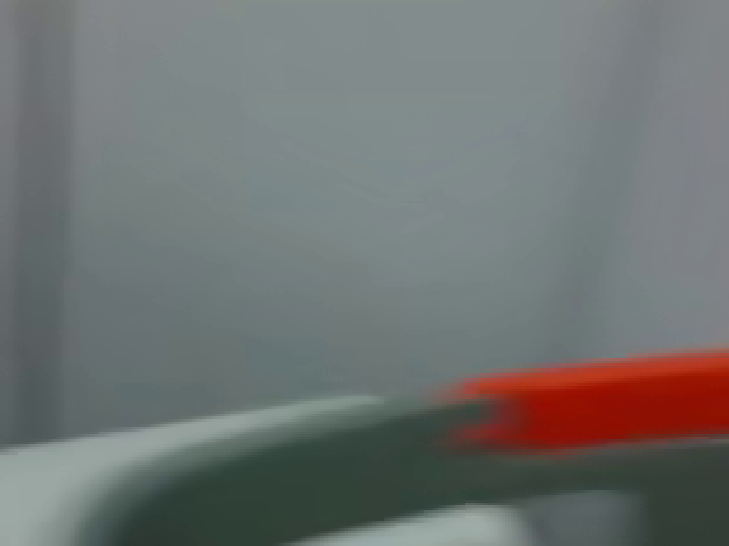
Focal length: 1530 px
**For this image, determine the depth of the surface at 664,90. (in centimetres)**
79.4

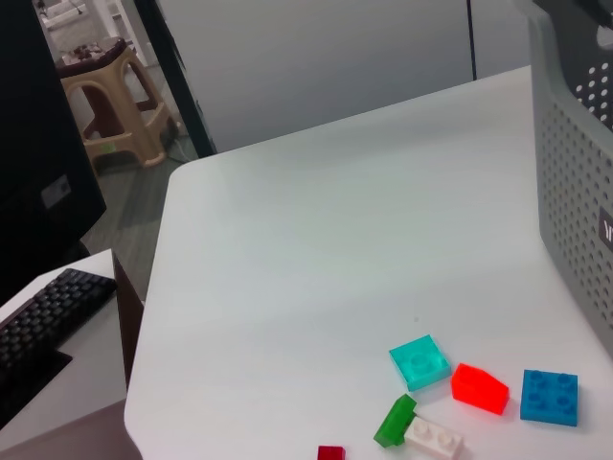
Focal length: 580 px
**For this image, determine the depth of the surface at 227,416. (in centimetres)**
41.3

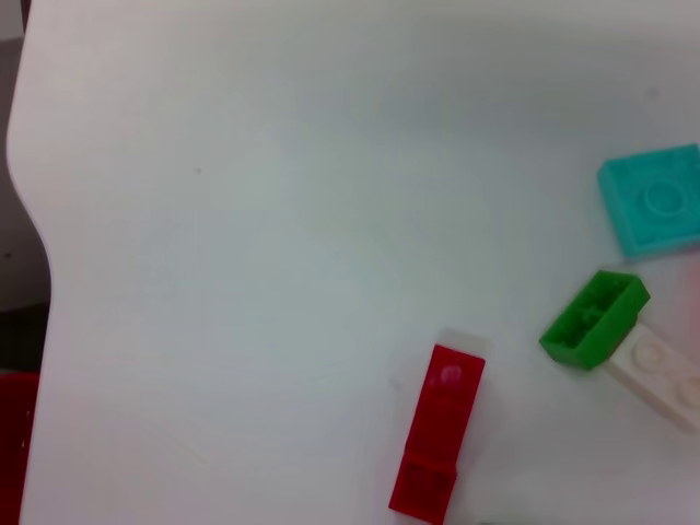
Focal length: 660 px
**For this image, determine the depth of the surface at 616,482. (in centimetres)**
19.5

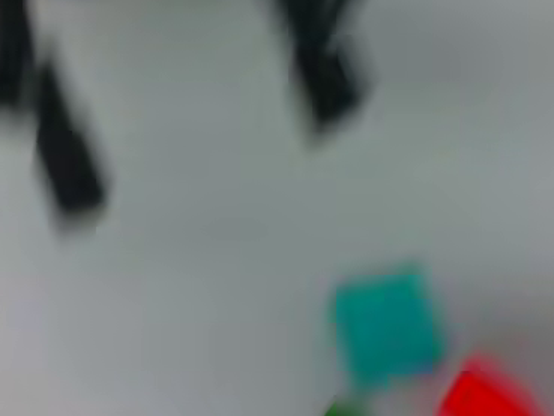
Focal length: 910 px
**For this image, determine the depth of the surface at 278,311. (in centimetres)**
31.0

